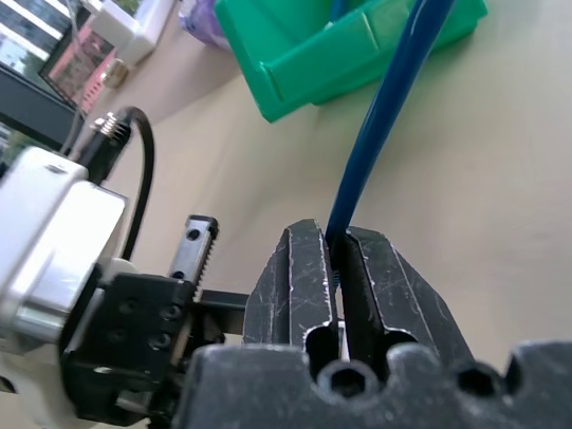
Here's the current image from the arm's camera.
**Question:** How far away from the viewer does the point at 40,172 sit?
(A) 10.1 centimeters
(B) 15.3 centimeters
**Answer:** A

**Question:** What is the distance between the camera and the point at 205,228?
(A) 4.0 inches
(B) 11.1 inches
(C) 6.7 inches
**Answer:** C

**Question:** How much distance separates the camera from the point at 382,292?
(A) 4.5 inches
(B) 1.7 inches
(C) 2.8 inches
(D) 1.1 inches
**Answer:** C

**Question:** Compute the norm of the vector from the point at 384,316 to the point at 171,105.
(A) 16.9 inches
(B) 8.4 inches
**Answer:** A

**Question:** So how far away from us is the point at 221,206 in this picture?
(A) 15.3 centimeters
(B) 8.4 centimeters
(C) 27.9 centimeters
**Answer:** C

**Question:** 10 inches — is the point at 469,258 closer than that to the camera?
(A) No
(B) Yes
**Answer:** B

